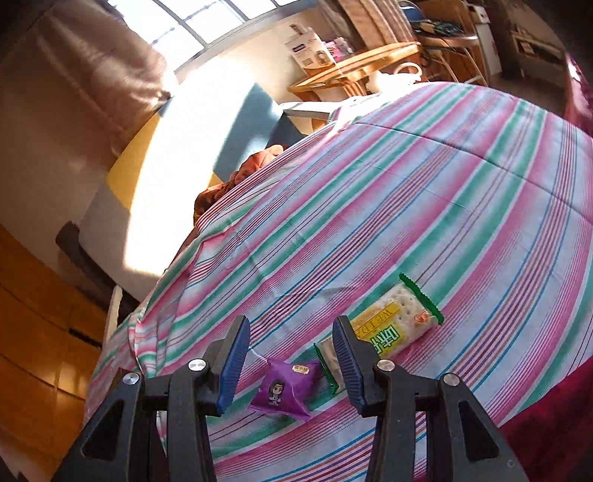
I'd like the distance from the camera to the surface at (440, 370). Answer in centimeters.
The estimated depth of the surface at (440, 370) from the camera is 13.0cm.
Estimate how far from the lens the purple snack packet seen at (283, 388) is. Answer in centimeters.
The z-distance from the camera to the purple snack packet seen at (283, 388) is 16.2cm.
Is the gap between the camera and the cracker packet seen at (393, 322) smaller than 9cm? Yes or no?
No
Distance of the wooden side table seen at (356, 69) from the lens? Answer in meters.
The distance between the lens and the wooden side table seen at (356, 69) is 0.637m.
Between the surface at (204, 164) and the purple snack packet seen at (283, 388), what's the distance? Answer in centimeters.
The estimated distance from the purple snack packet seen at (283, 388) to the surface at (204, 164) is 86.8cm.
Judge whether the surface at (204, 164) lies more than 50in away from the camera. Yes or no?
No
